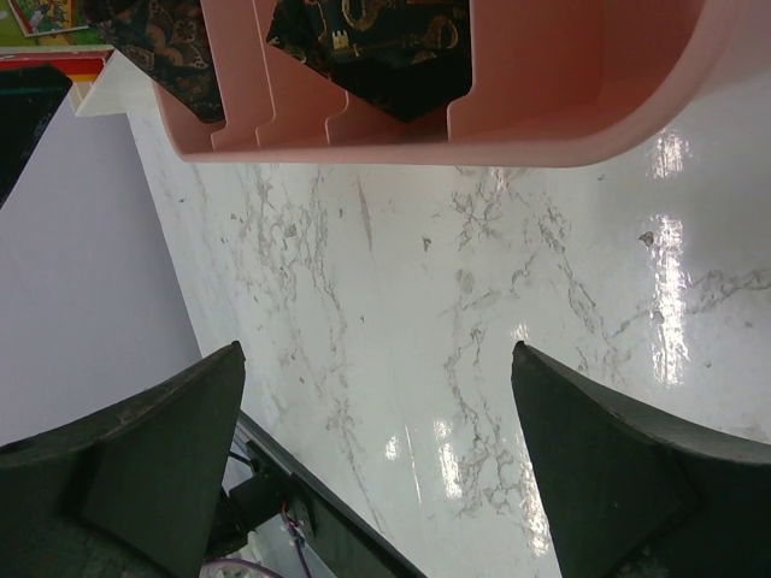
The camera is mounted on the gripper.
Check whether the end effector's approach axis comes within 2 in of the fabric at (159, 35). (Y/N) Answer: N
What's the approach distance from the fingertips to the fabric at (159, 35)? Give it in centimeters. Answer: 18.1 cm
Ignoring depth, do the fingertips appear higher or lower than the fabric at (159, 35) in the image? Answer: lower
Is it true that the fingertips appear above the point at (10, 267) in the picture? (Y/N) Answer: N
